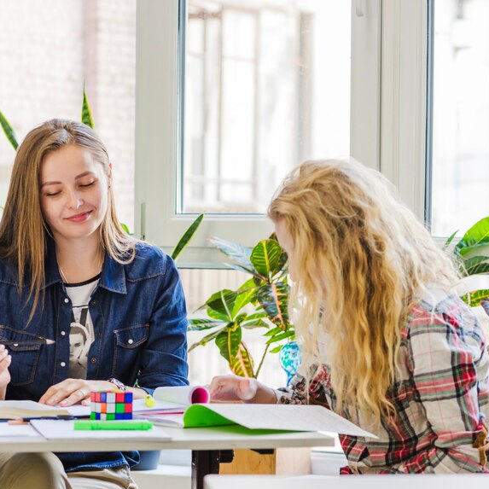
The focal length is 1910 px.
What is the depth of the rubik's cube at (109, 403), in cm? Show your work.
Edge pixels: (90, 405), (133, 405)
Physical size across the line of sight ~ 10.5 cm
Apparent size = 133 - 90 = 43 px
Distance = focal length * physical size / apparent size = 1910 * 10.5 / 43 = 466.4 cm
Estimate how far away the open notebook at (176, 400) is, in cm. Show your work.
Edge pixels: (133, 402), (209, 398)
Physical size across the line of sight ~ 19.7 cm
Apparent size = sqrt((209 - 133)**2 + (402 - 398)**2) = 76 px
Distance = focal length * physical size / apparent size = 1910 * 19.7 / 76 = 495.1 cm
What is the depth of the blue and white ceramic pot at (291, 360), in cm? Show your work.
Edge pixels: (288, 342), (288, 386)
Physical size across the line of sight ~ 13.8 cm
Apparent size = 386 - 342 = 44 px
Distance = focal length * physical size / apparent size = 1910 * 13.8 / 44 = 599.0 cm
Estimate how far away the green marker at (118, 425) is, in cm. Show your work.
Edge pixels: (73, 424), (153, 425)
Physical size across the line of sight ~ 18.9 cm
Apparent size = sqrt((153 - 73)**2 + (425 - 424)**2) = 80 px
Distance = focal length * physical size / apparent size = 1910 * 18.9 / 80 = 451.2 cm
